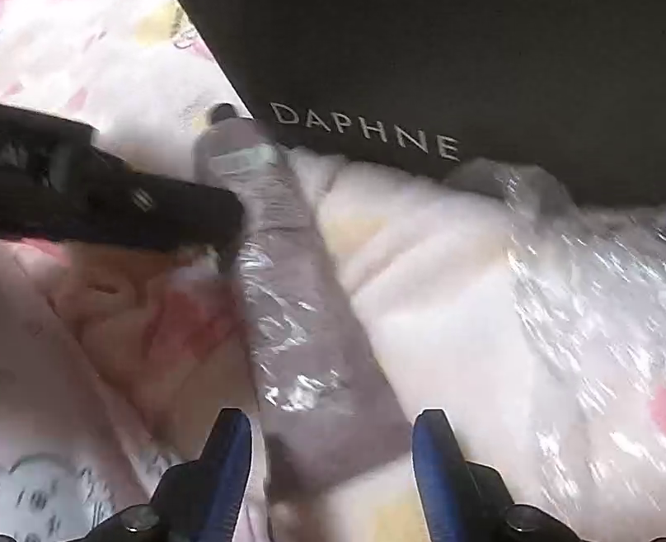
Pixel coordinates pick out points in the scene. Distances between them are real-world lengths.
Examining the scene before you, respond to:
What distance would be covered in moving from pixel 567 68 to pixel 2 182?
155 mm

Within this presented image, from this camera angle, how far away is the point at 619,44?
0.096m

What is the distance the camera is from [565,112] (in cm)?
12.5

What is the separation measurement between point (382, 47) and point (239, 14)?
1.90 inches

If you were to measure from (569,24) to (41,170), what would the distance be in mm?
146

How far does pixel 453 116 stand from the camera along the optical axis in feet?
0.489

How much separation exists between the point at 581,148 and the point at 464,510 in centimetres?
10.5

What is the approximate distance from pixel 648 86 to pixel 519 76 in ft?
0.114

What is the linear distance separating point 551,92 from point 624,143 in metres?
0.026

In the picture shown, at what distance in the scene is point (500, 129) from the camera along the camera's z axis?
0.144 m

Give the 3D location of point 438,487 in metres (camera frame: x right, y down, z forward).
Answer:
(0.021, 0.043, 0.095)

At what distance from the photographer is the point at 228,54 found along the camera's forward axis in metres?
0.166

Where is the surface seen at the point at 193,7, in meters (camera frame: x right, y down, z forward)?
(-0.046, -0.088, 0.149)

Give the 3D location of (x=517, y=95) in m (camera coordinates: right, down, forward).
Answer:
(0.051, -0.049, 0.128)

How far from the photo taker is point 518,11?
103mm

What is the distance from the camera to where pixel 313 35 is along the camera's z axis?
0.142 m

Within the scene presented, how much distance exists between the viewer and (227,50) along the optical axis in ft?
0.540

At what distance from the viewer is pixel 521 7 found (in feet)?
0.334
